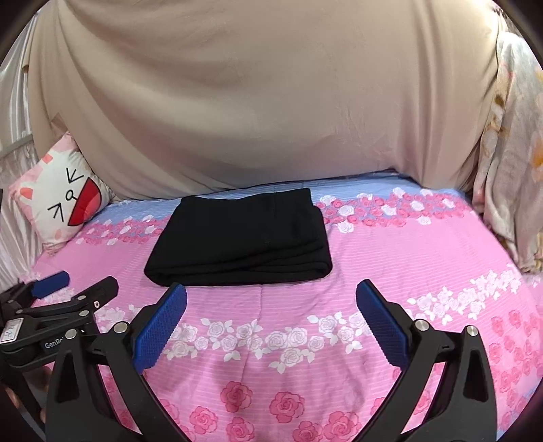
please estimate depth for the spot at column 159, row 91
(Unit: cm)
32.9cm.
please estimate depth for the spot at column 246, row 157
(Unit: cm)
43.4cm.
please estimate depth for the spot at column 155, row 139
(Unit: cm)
41.7cm.
